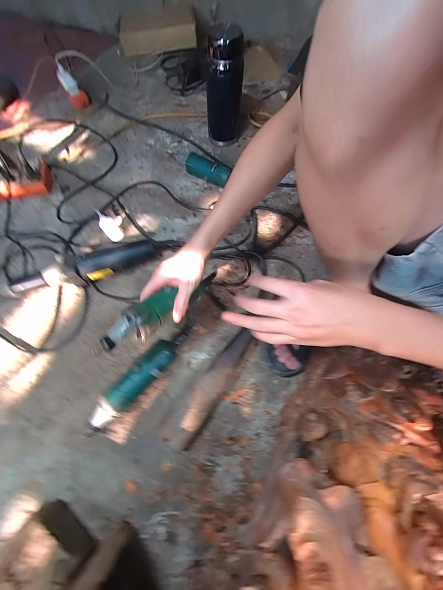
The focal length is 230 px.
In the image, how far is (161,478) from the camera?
1.266ft

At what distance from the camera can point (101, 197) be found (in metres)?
0.646

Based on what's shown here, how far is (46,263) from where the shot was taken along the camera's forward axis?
0.546 metres

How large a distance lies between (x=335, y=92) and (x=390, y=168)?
0.228ft

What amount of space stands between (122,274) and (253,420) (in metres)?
0.433

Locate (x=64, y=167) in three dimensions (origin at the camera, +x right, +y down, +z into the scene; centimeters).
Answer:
(-46.8, -37.8, 67.4)

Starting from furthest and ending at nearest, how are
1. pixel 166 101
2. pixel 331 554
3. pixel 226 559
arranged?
pixel 166 101, pixel 226 559, pixel 331 554

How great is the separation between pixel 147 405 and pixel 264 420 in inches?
8.90

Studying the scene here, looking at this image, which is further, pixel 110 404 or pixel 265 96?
pixel 265 96

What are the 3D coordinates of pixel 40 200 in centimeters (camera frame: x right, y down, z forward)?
(-50.8, -26.4, 63.3)

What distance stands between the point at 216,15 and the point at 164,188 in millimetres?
1341

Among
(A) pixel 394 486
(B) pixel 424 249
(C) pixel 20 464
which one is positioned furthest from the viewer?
(C) pixel 20 464

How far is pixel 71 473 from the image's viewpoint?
0.388 m

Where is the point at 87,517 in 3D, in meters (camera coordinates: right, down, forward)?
(-0.222, 0.368, 0.365)

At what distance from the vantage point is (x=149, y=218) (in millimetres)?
618

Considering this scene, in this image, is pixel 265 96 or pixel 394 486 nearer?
pixel 394 486

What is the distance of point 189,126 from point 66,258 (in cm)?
63.1

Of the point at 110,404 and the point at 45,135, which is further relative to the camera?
the point at 45,135

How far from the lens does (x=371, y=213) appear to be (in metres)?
0.211

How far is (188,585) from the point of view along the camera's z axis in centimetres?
33.4

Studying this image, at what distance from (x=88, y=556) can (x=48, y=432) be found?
20.2 centimetres

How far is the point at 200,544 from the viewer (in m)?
0.350

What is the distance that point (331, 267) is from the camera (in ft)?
1.123
